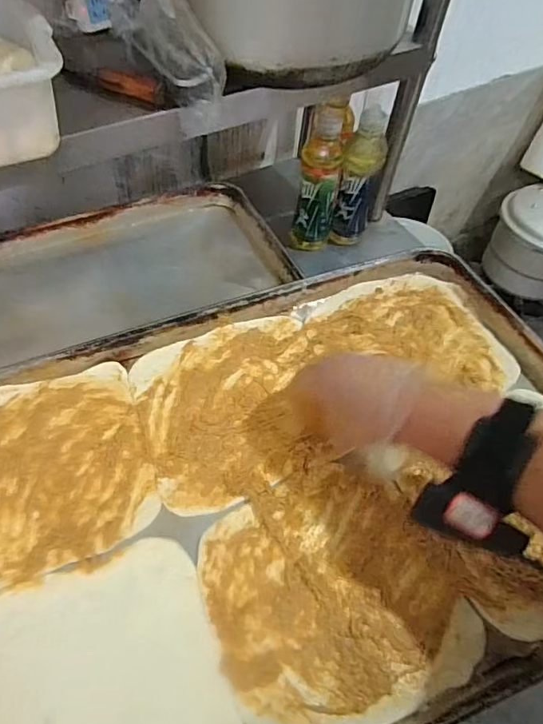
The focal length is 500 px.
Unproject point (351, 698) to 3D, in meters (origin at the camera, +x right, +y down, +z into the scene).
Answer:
(0.056, 0.238, 0.334)

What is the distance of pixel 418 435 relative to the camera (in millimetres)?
355

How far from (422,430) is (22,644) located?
327 millimetres

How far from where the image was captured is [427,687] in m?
0.344

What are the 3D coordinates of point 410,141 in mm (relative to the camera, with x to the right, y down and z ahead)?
(338, -535, 1393)

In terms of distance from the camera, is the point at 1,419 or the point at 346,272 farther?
the point at 346,272

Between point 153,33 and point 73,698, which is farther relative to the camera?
point 153,33

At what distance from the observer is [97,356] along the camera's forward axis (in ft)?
1.617

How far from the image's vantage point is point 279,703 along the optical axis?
32.7 cm

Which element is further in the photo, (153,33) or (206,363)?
(153,33)

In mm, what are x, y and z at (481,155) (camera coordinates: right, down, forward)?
(589, -572, 1610)

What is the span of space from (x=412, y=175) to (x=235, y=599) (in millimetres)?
1340

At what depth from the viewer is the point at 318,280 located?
1.877 ft

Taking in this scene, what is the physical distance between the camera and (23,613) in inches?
13.49

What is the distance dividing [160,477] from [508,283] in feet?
4.715

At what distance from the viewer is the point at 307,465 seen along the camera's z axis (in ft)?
1.446

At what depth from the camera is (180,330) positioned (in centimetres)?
52.1

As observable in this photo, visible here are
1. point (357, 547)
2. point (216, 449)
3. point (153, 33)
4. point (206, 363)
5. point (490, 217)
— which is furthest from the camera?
point (490, 217)

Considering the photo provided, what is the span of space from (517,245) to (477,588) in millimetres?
1285

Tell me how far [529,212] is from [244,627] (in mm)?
1420

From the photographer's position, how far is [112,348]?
1.633 feet

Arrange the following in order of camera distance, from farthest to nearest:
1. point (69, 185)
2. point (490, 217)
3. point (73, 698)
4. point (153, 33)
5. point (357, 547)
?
point (490, 217) → point (69, 185) → point (153, 33) → point (357, 547) → point (73, 698)

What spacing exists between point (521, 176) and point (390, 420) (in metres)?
1.568
